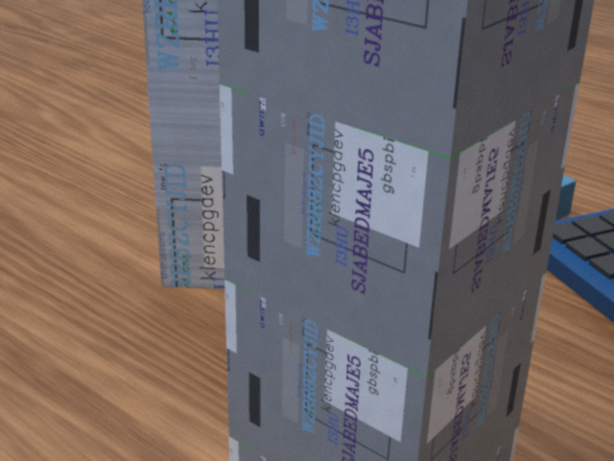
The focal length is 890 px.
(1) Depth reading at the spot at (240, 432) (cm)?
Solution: Close to 30.6 centimeters.
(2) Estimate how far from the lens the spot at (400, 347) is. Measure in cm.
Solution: The camera is 24.2 centimeters from the spot at (400, 347).
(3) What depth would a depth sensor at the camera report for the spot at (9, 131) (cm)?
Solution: Estimated at 63.4 centimeters.
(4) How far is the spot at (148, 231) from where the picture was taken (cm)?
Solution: Roughly 51.0 centimeters from the viewpoint.
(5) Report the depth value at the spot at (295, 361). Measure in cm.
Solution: I'd estimate 27.3 centimeters.
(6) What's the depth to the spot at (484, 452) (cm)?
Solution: I'd say 29.8 centimeters.
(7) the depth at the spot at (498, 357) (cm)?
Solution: 27.9 centimeters.
